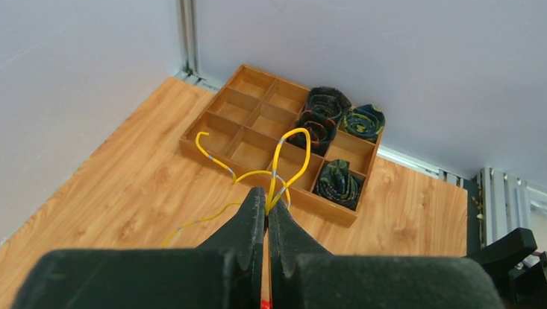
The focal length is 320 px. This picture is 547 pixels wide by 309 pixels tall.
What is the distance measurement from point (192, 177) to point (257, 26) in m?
0.34

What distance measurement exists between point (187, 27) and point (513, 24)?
61.0 cm

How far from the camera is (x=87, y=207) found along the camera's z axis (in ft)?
1.75

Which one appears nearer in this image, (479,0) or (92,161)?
(479,0)

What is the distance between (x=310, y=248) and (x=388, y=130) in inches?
27.73

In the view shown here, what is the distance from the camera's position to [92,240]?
1.643 ft

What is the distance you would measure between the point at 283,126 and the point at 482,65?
0.38m

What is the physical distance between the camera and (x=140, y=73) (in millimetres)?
652

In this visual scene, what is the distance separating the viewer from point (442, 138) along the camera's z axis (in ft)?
2.29

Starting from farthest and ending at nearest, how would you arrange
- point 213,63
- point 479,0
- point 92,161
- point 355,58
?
point 213,63 > point 355,58 > point 92,161 > point 479,0

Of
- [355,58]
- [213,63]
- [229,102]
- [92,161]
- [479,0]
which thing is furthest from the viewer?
[213,63]

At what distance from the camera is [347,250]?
0.55m

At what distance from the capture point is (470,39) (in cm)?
54.4

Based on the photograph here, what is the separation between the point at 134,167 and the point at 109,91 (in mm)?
145

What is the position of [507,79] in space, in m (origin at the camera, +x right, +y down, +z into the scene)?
(0.410, -0.132, 0.568)

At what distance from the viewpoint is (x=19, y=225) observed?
497mm

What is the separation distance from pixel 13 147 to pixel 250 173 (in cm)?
35.4

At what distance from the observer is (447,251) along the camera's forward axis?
57.4 centimetres

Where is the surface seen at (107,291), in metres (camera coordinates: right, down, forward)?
(-0.016, 0.014, 0.031)

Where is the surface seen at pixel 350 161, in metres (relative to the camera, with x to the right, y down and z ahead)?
(0.157, 0.014, 0.663)

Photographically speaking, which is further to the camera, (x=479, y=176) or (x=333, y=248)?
(x=479, y=176)

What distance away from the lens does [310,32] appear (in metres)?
0.64

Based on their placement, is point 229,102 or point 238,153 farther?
point 229,102
